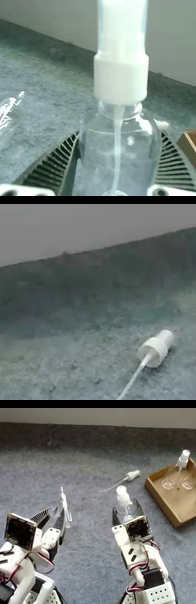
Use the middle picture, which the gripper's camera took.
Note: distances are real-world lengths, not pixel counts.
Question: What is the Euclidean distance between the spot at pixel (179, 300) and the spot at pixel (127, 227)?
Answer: ~6.4 inches

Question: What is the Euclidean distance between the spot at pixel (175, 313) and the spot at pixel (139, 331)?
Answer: ~1.7 inches

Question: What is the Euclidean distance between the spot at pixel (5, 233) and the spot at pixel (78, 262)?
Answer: ~3.6 inches

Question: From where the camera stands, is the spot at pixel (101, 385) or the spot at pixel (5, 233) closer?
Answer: the spot at pixel (101, 385)

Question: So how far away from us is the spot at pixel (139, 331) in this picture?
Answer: ~17.0 inches

